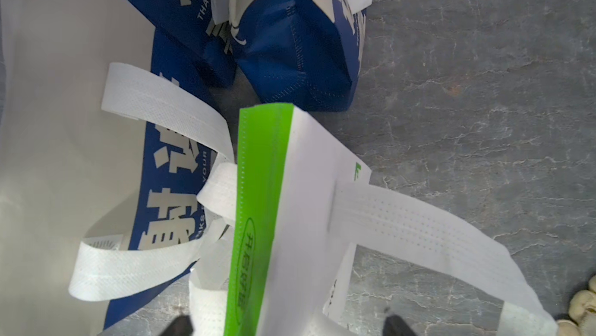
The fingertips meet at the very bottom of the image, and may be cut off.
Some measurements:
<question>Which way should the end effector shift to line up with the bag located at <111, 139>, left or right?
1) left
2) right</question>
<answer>1</answer>
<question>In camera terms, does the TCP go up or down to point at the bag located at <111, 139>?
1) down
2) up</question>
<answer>2</answer>
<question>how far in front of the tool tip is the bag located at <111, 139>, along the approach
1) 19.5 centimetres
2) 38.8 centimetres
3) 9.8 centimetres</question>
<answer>3</answer>
